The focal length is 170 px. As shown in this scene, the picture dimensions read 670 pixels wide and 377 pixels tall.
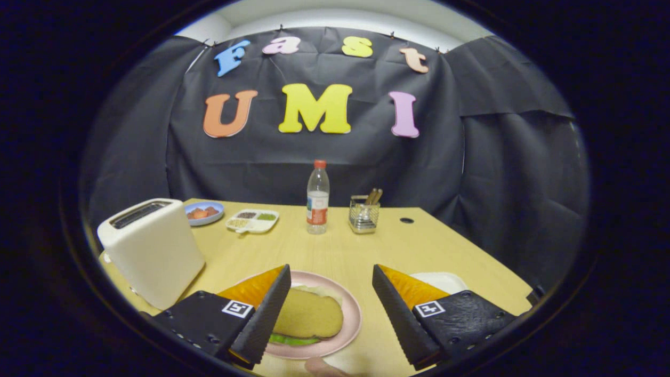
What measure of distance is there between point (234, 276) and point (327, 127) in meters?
0.78

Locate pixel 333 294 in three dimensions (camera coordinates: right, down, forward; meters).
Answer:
(-0.004, 0.197, 0.229)

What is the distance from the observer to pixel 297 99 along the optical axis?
750mm

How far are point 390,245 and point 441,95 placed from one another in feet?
3.45

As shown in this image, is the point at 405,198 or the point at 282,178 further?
the point at 405,198

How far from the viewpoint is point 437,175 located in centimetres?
86.7

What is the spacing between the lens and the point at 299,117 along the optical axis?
775 mm

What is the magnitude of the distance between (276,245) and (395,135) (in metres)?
0.80

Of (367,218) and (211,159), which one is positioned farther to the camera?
(211,159)

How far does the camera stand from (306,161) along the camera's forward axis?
81.2 cm

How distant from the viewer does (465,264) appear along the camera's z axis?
0.30 m

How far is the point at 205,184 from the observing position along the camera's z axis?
745 mm

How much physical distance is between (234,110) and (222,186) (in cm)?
47.4

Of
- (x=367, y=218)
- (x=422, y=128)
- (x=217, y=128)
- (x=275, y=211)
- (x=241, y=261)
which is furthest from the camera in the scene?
(x=422, y=128)

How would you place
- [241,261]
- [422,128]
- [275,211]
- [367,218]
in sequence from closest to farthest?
[241,261]
[367,218]
[275,211]
[422,128]

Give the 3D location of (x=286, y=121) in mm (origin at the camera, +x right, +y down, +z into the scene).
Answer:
(-241, -379, 768)

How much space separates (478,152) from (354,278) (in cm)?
97.7

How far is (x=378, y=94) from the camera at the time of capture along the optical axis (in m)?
0.78

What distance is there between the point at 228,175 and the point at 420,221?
936mm

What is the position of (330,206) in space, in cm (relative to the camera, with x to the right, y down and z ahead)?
(-2.5, 10.5, 87.0)

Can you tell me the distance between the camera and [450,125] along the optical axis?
79.3 cm

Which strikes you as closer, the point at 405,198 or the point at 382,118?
the point at 382,118

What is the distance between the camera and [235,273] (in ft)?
0.86
